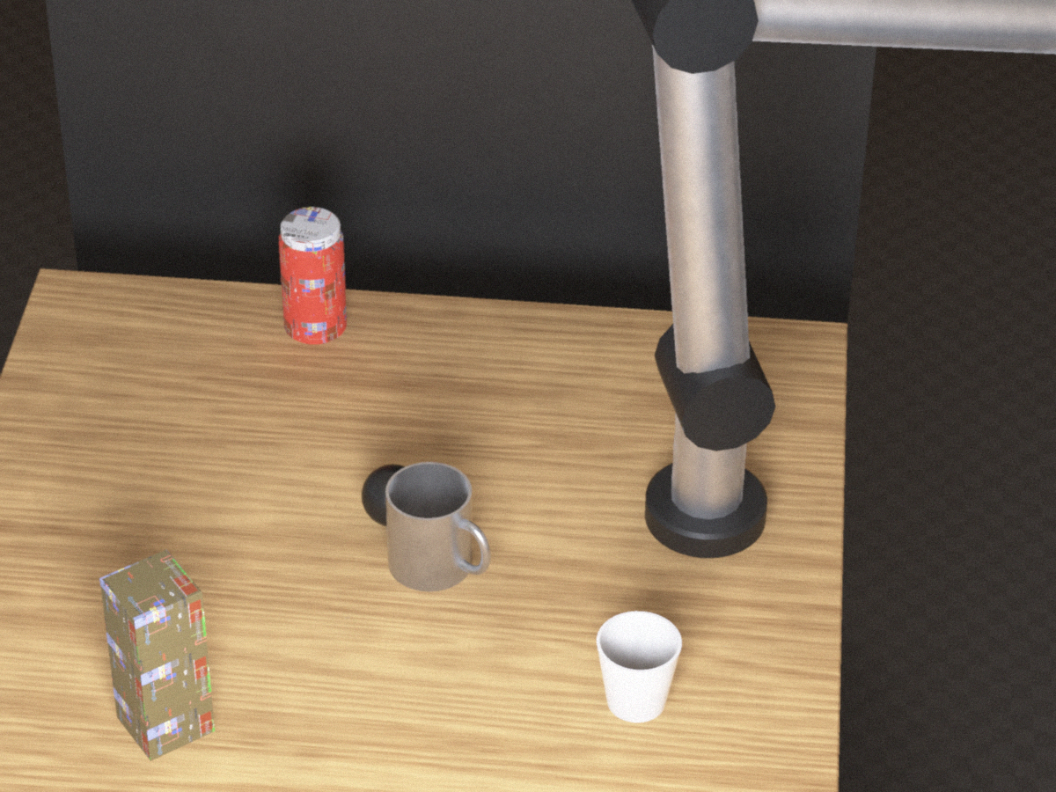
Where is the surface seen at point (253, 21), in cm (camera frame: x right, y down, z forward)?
(-32.1, -43.7, 332.2)

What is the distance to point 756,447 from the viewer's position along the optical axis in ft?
10.24

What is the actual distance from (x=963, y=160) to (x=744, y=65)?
4.610 feet

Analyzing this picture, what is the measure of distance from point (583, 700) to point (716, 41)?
0.69m

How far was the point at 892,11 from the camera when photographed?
2615 mm

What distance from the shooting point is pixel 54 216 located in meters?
4.49

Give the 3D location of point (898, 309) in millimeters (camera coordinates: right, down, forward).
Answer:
(564, -132, 4330)

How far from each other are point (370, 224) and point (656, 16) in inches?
40.03

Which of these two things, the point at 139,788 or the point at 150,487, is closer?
the point at 139,788

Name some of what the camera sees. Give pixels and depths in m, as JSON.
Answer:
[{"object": "mug", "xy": [432, 527], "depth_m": 2.887}, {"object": "jar", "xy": [312, 275], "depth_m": 3.176}]

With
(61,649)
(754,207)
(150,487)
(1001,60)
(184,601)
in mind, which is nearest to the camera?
(184,601)

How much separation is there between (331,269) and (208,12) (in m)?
0.37

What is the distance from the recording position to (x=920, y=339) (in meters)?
4.28

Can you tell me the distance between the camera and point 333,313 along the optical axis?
3223 mm

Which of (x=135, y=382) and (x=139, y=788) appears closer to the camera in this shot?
(x=139, y=788)

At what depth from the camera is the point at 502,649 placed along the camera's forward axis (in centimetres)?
288.4

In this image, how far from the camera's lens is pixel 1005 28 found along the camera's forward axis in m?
2.65

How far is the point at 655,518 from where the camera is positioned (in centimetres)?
298.8
